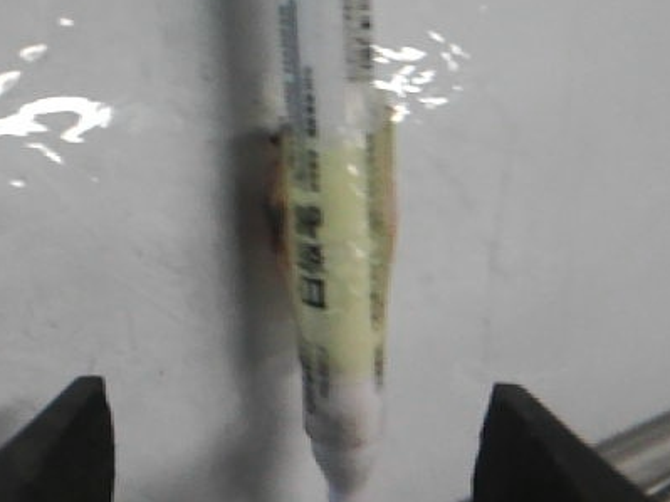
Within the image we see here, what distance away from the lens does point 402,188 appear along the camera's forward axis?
0.185 meters

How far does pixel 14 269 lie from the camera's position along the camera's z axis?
0.450ft

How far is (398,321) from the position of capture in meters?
0.194

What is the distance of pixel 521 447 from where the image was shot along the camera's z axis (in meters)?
0.098

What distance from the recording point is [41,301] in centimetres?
14.1

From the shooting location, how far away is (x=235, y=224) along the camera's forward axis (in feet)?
0.528

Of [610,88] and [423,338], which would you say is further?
[610,88]

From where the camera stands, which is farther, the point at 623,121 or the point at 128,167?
the point at 623,121

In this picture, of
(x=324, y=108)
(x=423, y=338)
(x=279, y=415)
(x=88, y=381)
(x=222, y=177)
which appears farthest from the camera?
(x=423, y=338)

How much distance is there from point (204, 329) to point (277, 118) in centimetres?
4.4

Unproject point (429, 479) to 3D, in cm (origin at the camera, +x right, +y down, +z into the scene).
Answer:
(2.3, 5.7, 21.3)

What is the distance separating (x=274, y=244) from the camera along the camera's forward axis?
0.162 m

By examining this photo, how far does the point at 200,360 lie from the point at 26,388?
0.034m

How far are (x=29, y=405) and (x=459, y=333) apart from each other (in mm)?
105

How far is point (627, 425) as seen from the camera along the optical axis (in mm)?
265

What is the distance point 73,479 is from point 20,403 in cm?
5.9

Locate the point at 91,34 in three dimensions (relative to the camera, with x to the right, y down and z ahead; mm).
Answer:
(-41, -36, 135)

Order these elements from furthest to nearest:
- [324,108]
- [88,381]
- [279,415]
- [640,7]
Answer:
1. [640,7]
2. [279,415]
3. [324,108]
4. [88,381]

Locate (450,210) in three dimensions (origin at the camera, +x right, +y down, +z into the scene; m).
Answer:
(0.027, -0.010, 0.196)

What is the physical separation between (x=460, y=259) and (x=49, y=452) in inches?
5.13

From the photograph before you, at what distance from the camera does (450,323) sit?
205 mm

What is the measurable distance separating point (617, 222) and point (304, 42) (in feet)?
0.454

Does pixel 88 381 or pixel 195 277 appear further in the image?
pixel 195 277
